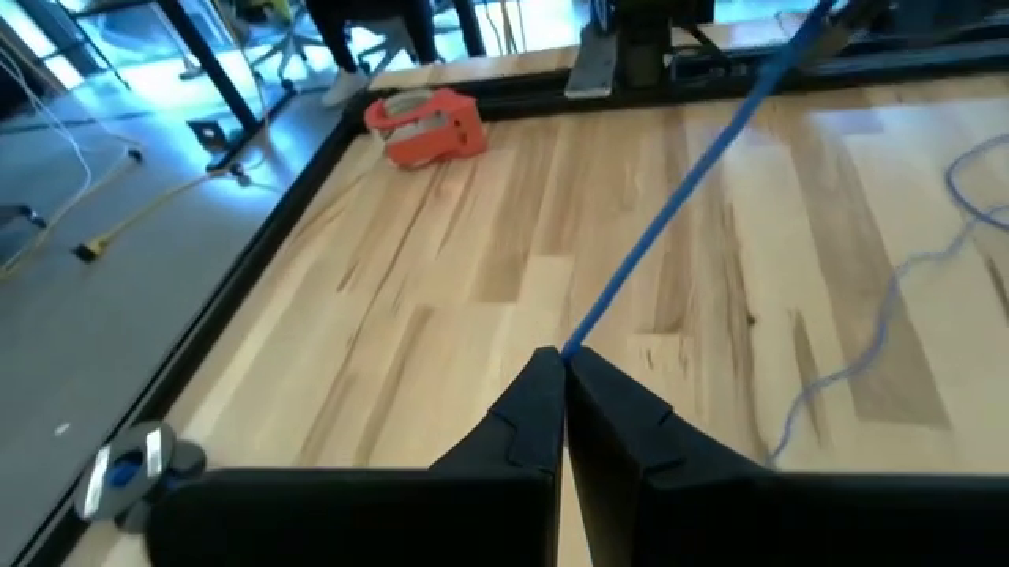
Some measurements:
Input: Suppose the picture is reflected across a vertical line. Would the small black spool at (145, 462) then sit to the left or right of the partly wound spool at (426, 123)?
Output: right
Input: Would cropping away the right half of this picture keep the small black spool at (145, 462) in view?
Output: yes
